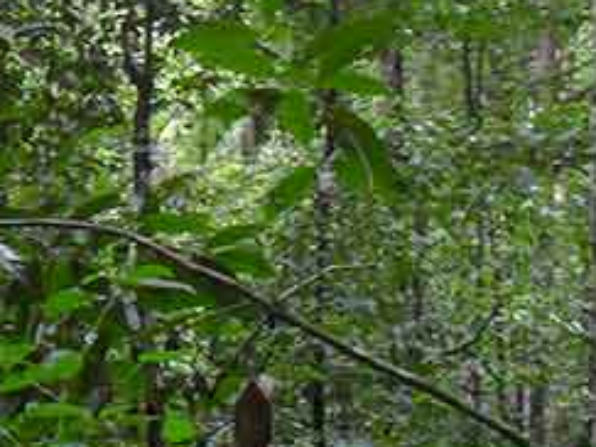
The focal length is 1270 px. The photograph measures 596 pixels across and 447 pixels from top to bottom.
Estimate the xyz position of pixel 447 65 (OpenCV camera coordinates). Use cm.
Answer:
(83, -88, 710)

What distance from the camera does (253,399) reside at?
1314mm

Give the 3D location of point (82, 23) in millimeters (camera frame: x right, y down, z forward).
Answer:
(-598, -554, 3467)

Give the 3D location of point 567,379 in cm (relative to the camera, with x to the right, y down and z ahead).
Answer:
(111, 64, 540)

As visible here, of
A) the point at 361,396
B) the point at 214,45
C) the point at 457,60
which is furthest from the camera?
the point at 457,60

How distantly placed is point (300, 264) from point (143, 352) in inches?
77.3

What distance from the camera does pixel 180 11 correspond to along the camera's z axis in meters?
3.81

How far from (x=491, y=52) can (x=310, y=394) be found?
3.96 m

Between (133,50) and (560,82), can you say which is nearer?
(133,50)

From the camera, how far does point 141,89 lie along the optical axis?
3.48 meters

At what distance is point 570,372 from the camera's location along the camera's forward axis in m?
5.26

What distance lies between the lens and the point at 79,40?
3.34 metres

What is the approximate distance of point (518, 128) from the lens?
13.3 feet

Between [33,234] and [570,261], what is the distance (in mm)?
6084

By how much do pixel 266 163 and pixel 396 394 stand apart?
2.08 metres

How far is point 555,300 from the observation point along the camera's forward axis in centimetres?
534

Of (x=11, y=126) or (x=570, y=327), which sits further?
(x=570, y=327)

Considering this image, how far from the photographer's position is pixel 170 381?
1605 mm

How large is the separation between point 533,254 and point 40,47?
317 cm

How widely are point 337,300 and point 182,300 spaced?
1.91 meters

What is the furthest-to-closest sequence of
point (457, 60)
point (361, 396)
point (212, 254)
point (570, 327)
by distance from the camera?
point (457, 60) → point (570, 327) → point (361, 396) → point (212, 254)

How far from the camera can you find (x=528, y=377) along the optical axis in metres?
4.41

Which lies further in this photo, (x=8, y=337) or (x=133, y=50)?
(x=133, y=50)
